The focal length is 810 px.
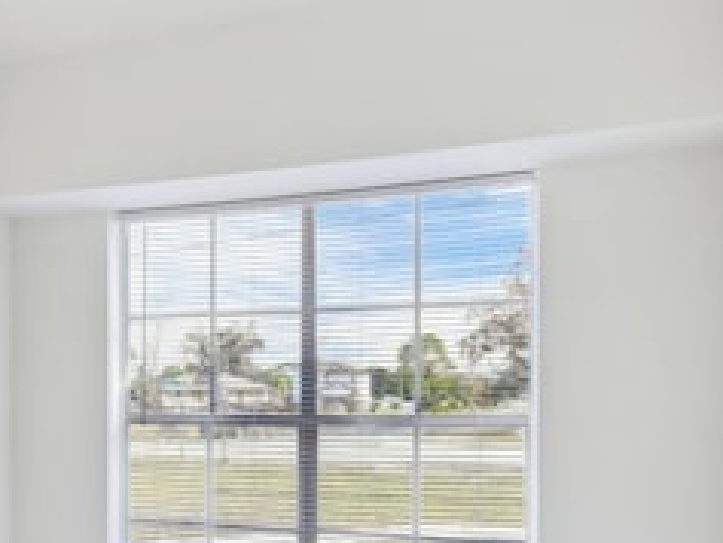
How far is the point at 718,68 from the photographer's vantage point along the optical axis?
258 cm

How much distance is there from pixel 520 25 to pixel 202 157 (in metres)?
1.05

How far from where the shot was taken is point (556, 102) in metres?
2.67

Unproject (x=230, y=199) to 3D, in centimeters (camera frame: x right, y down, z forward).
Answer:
(-53, -27, 317)

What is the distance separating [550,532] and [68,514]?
6.00ft

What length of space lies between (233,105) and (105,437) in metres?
1.38

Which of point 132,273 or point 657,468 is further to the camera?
point 132,273

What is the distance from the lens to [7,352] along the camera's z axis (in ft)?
10.4

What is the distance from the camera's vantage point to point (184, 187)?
297 cm

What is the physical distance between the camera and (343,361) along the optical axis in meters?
3.08

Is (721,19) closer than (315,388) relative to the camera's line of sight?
Yes

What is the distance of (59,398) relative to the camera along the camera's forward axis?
3149 mm

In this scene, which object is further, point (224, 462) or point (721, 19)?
point (224, 462)

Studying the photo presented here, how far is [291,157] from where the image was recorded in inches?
111

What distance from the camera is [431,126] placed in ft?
8.97

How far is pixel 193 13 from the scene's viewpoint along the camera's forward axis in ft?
9.38

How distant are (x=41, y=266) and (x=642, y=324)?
2.24m

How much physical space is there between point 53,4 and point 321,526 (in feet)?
6.88

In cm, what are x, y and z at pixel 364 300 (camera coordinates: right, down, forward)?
(-1, 12, 309)

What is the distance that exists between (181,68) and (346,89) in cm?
60

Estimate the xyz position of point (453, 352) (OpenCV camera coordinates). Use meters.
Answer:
(0.30, 0.30, 2.99)
